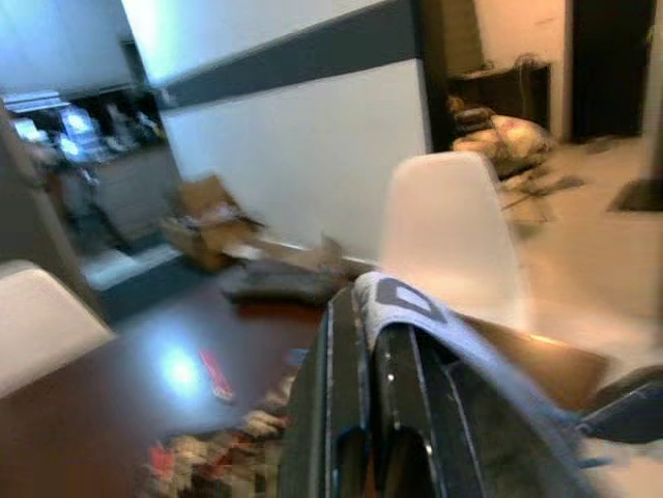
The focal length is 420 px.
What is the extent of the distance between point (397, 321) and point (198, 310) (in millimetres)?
776

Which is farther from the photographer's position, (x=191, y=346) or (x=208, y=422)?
(x=191, y=346)

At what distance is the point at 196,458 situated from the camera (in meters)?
0.431

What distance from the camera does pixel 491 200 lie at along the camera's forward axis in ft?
3.795

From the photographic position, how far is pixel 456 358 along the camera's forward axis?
0.084 m

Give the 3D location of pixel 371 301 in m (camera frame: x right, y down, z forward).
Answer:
(0.008, 0.013, 0.093)

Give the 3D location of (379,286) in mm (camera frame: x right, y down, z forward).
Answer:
(11, 10, 100)

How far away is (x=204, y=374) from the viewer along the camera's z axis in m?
0.605

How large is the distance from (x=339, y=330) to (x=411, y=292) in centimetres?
2.8

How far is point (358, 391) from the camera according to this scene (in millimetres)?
70

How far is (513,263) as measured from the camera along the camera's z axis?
1.133 meters

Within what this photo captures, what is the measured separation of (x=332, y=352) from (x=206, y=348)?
648mm

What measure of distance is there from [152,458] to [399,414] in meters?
0.516

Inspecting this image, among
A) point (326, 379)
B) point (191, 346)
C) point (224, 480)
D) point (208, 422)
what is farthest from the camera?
point (191, 346)

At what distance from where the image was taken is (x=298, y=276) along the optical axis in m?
0.774

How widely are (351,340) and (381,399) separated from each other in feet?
0.046

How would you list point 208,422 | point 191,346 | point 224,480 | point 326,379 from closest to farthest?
point 326,379 → point 224,480 → point 208,422 → point 191,346

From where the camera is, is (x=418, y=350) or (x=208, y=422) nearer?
(x=418, y=350)

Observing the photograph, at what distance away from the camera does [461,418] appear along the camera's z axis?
0.069 meters

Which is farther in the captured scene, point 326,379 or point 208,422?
point 208,422

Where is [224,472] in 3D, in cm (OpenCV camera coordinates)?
(-10.4, 21.6, 39.0)

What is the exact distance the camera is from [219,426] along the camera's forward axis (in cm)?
50.0
